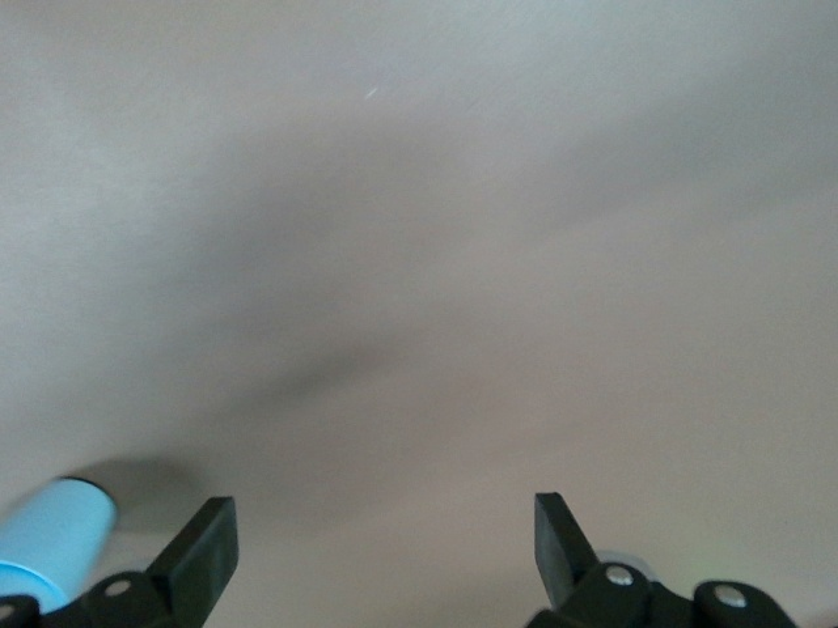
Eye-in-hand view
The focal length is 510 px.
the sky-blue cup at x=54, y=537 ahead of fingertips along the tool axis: 16.5 centimetres
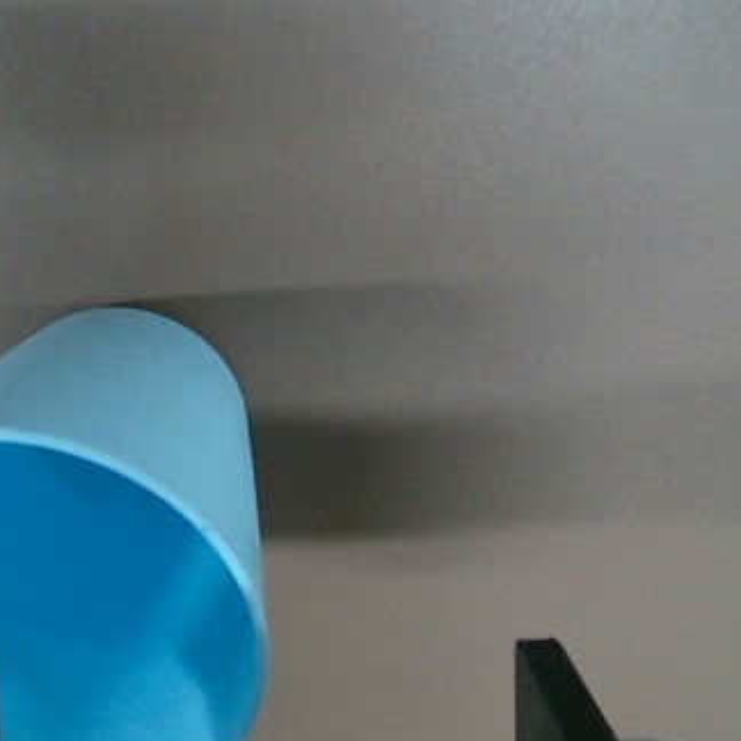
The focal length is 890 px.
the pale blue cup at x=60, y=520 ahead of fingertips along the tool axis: 4.4 centimetres
